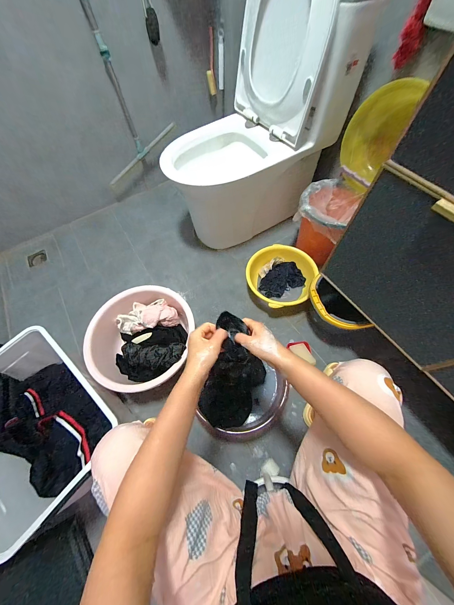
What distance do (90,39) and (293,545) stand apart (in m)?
1.52

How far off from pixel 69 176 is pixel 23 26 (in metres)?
0.50

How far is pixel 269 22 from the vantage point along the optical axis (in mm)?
663

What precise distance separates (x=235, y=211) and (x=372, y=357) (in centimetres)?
82.7

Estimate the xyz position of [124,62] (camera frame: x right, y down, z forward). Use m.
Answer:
(-0.405, -0.952, 0.867)

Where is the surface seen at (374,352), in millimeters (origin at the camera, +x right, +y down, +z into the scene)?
(533, 182, 791)

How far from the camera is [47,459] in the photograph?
2.059 ft

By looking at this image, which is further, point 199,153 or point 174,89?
point 174,89

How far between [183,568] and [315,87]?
1127 millimetres

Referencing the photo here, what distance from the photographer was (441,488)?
0.24 meters

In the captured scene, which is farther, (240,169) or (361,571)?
(240,169)

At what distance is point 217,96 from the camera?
1071 mm

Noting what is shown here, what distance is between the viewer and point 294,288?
0.97m

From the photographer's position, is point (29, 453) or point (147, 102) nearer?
point (29, 453)

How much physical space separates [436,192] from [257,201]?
0.72m

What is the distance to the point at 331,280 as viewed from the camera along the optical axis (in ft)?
2.28

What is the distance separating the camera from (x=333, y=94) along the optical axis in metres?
0.69

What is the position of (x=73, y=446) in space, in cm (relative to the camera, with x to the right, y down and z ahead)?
(-46.8, 44.0, 66.8)

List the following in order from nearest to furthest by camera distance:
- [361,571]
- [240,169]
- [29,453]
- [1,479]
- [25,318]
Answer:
[361,571] → [1,479] → [29,453] → [240,169] → [25,318]

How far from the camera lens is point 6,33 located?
722mm

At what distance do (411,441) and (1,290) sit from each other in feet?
4.93

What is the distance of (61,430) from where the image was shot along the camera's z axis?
0.69 meters

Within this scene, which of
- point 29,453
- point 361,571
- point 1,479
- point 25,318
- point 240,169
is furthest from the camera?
point 25,318
